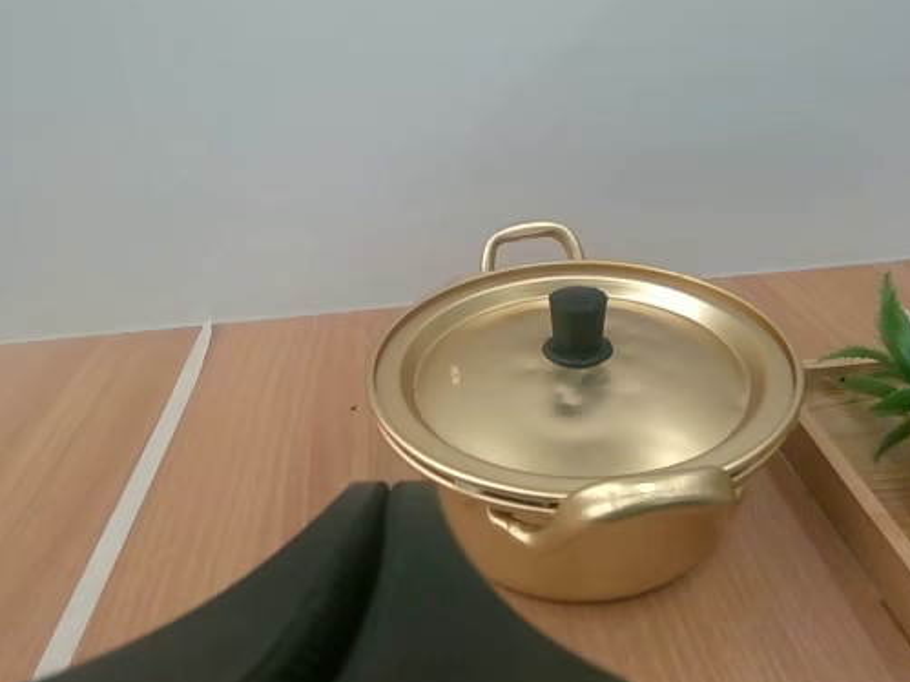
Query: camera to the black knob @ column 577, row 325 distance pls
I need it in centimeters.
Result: It's 27.4 centimeters away.
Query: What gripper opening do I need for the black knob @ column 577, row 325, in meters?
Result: I'd put it at 0.021 meters.
